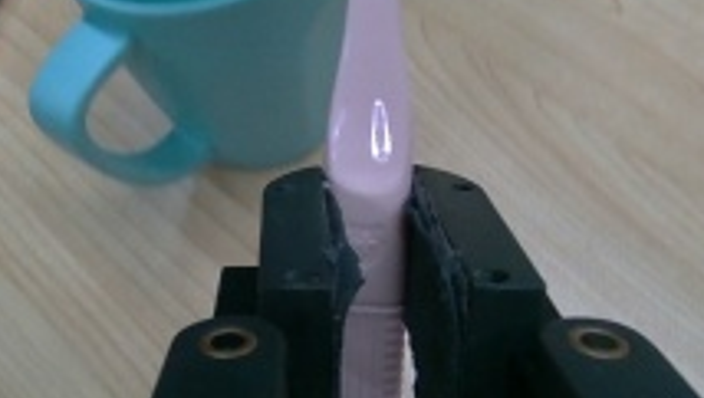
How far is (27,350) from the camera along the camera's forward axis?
0.237 metres

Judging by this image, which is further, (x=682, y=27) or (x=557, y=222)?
(x=682, y=27)

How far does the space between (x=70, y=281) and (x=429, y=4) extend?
6.73 inches

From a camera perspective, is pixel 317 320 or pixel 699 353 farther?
pixel 699 353

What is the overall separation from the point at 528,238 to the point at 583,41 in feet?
0.271

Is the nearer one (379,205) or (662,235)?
(379,205)

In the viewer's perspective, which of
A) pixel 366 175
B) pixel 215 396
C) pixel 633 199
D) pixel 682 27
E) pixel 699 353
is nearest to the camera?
pixel 215 396

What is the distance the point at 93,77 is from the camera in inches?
6.64

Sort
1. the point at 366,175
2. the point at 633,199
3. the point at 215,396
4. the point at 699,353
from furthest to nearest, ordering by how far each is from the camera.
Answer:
the point at 633,199
the point at 699,353
the point at 366,175
the point at 215,396

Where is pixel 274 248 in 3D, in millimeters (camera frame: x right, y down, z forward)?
(-9, 6, 81)

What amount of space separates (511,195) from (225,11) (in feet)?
0.413

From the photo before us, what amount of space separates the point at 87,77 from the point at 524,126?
0.504 feet

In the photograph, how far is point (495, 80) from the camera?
0.873 ft

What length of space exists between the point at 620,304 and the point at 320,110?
0.369 feet

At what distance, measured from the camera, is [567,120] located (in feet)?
0.844

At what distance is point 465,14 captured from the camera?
0.279 meters

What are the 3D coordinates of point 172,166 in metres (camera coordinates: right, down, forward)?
(-0.059, -0.011, 0.231)

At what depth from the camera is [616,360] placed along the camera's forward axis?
0.230 feet

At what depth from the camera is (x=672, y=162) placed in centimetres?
24.8

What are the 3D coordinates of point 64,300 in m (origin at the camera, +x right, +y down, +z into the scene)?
(-0.101, 0.036, 0.243)

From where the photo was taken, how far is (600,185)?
0.246m

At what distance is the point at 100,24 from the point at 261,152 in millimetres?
82

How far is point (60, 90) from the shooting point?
16.8 cm
